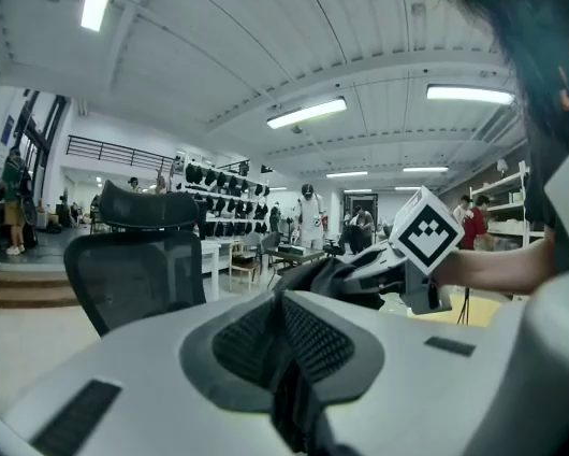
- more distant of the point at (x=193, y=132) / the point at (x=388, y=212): point at (x=388, y=212)
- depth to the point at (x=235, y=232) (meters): 2.94
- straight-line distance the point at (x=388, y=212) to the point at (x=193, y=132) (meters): 5.69
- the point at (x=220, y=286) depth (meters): 2.29
